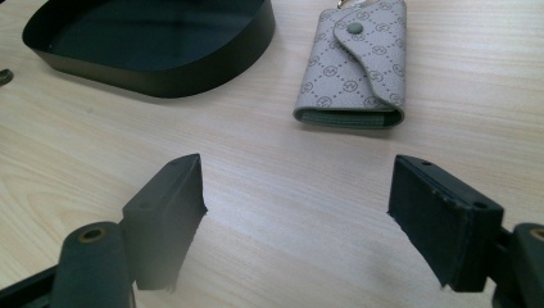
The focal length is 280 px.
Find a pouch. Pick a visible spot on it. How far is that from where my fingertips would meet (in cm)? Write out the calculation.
Where the fingertips would meet: at (293, 170), depth: about 11.2 cm
Pouch: at (359, 66), depth: about 17.1 cm
Ahead = object depth - fingertip depth = 17.1 - 11.2 = 5.9 cm
Right of the fingertips: about 4.6 cm
Down from the fingertips: about -6.1 cm
Straight-line distance = sqrt(ahead^2 + right^2 + down^2) = sqrt(5.9^2 + 4.6^2 + (-6.1)^2) = 9.7 cm
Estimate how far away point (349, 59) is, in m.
0.176
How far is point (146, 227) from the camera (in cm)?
6.5
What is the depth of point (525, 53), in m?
0.178
